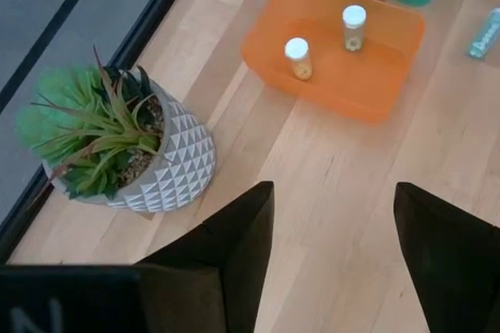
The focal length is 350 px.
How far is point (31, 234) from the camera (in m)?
0.44
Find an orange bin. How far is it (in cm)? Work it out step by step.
Position in the image: (355, 84)
Edge pixels: (259, 16), (407, 74)
Size in the image = √((407 - 259)² + (74 - 16)²) = 159 px
Real size ≈ 19.2 cm
Distance = focal length × real size / size in the image = 350 × 19.2 / 159 = 42.3 cm
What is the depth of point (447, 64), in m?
0.43
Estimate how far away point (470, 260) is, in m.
0.06
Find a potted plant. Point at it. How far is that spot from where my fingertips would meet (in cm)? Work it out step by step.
Where the fingertips would meet: at (334, 203), depth ≈ 11.0 cm
Potted plant: at (123, 146), depth ≈ 29.4 cm
Forward = object depth - fingertip depth = 29.4 - 11.0 = 18.4 cm
Right of the fingertips ≈ -16.2 cm
Down from the fingertips ≈ -1.6 cm
Straight-line distance = √(forward² + right² + down²) = √(18.4² + (-16.2)² + (-1.6)²) = 24.6 cm
